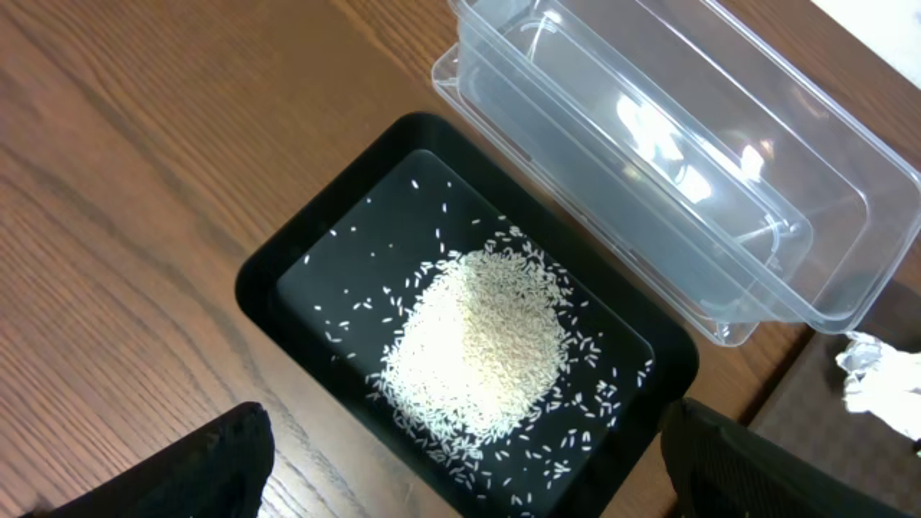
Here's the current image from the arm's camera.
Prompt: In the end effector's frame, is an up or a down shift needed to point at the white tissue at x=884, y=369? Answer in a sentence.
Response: To aim directly at the white tissue at x=884, y=369, the end effector must shift, in its own frame, down.

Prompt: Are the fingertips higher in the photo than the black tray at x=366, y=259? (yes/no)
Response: No.

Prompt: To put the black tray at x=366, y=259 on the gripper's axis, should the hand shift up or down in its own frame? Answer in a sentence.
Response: To aim directly at the black tray at x=366, y=259, the end effector must shift, in its own frame, down.

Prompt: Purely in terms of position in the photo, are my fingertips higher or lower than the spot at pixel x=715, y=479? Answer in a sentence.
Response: The fingertips are higher in the photo.

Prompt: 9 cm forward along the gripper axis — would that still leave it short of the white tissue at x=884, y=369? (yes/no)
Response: Yes.

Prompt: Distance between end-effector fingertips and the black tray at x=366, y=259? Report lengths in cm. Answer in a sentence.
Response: The distance from the fingertips to the black tray at x=366, y=259 is 25.8 cm.

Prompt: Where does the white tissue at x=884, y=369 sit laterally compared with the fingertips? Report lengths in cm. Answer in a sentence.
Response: The TCP must translate sideways to align with the white tissue at x=884, y=369, by 31.2 cm right.

